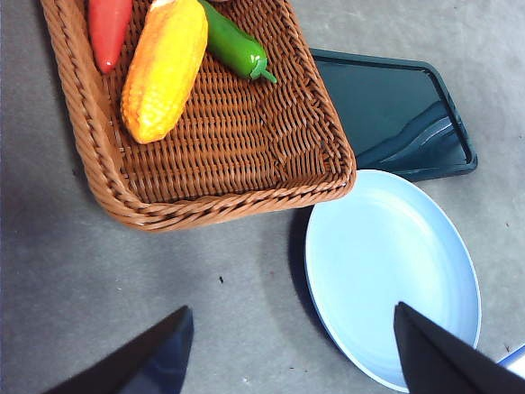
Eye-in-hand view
**How far laterally do the gripper fingers have to travel to be aligned with the light-blue plate seen at (392, 271), in m?**
0.093 metres to the right

**Please report the distance between the fingertips and the flat black tray seen at (396, 108). I need it in m.**
0.427 metres

**Give me the depth of the light-blue plate seen at (392, 271). I need it in m.**
0.397 metres

**How far do I shift left or right to line up with the brown wicker basket seen at (235, 153), in m?**
0.051 metres to the left

**How far forward must the end effector still travel before its fingertips draw even with the corn seen at (164, 68), in m?**
0.196 metres

**How far does the camera sit from the brown wicker basket seen at (235, 153), in m?**
0.346 metres

**From the tips of the fingers, how far forward along the approach axis is the green pepper seen at (235, 46), in m?**
0.272 metres

**Before grasping the corn seen at (164, 68), should you move the gripper right?**
No

